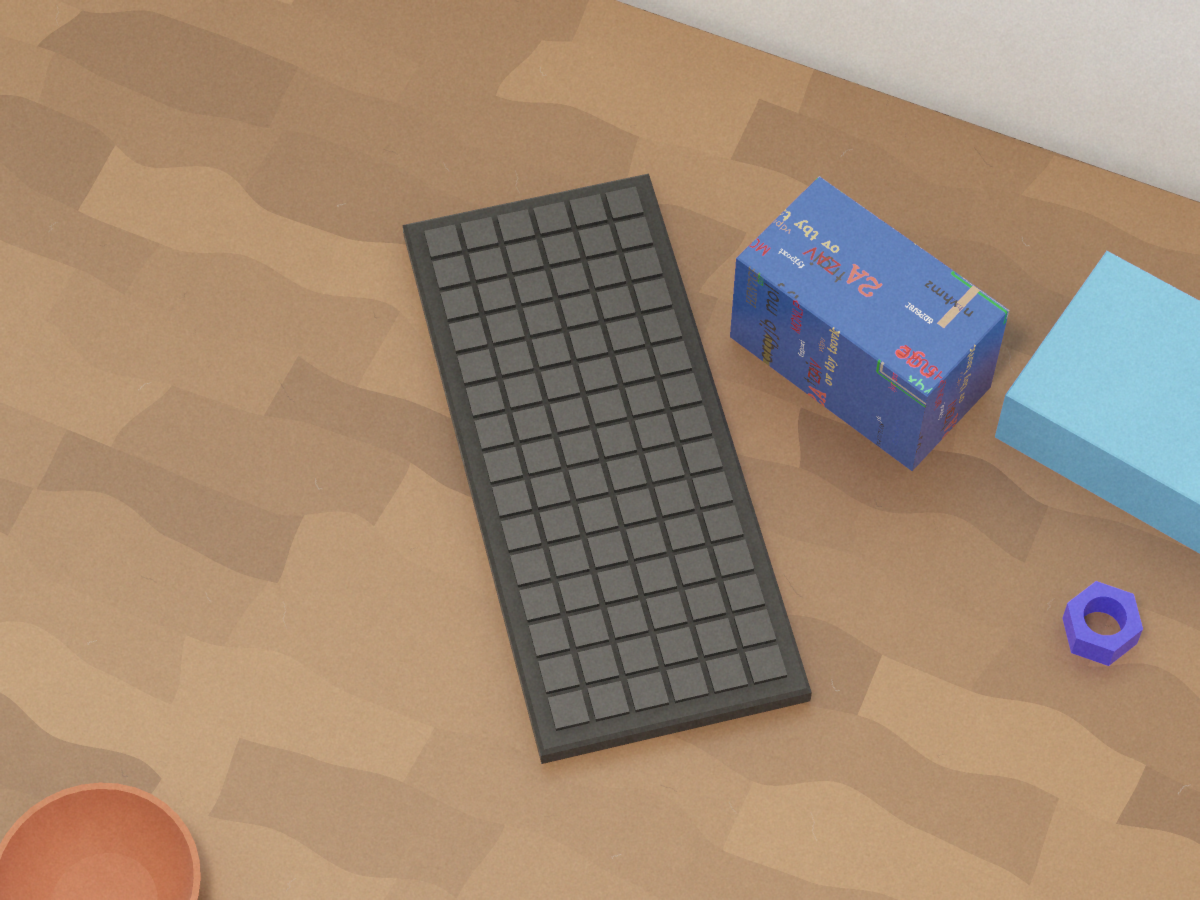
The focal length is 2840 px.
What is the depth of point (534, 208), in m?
1.450
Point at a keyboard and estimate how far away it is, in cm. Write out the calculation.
Pixel: (602, 470)
Edge pixels: (472, 498), (729, 431)
Span in the image = sqrt((729 - 472)**2 + (498 - 431)**2) = 266 px
Physical span ~ 13.0 cm
Distance from the camera = focal length * physical span / span in the image = 2840 * 13.0 / 266 = 138.8 cm
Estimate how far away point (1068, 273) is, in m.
1.452
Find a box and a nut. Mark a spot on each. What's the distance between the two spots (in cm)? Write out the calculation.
Box: pixel (866, 322), depth ~ 135.0 cm
Nut: pixel (1111, 606), depth ~ 135.1 cm
Offset across the image ~ 17.8 cm
Depth offset = 135.1 - 135.0 = 0.1 cm
Distance = sqrt(offset across the image**2 + depth offset**2) = sqrt(17.8**2 + 0.1**2) = 17.8 cm
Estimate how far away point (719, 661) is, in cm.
132.9
